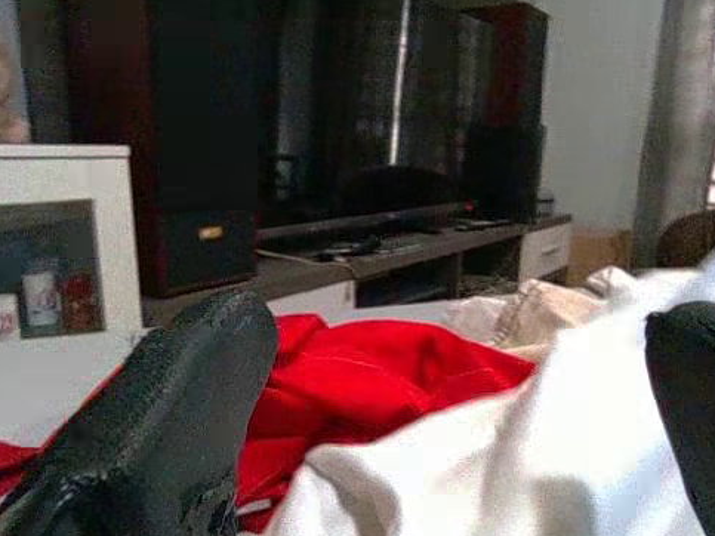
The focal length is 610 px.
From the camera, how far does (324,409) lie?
1.008 feet

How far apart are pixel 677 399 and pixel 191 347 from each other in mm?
71

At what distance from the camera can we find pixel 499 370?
1.182ft

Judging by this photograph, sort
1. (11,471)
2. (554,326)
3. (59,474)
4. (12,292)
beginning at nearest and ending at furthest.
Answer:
(59,474), (11,471), (554,326), (12,292)

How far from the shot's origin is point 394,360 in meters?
0.36

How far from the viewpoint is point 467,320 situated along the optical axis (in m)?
0.55

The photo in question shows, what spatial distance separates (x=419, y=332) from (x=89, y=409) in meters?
0.32

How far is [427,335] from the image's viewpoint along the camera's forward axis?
1.234 feet

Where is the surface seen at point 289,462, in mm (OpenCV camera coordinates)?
(-34, 99, 305)

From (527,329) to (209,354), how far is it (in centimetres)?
44.7

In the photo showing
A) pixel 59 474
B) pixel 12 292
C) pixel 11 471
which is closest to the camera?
pixel 59 474

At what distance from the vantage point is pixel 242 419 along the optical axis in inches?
3.56

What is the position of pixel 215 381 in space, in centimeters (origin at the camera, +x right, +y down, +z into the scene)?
(-1.8, 1.5, 7.9)

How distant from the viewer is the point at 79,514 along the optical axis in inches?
2.30

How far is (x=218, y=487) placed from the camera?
0.08 meters

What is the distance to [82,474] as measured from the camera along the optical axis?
0.06 meters

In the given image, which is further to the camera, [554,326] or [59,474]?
[554,326]

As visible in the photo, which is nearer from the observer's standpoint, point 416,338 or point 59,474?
point 59,474

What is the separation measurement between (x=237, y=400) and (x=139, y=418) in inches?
0.91

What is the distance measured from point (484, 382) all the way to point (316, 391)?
100 mm

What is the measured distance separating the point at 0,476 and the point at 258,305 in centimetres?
33.8

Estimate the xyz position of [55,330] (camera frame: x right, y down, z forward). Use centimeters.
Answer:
(-50.5, 10.6, 104.2)
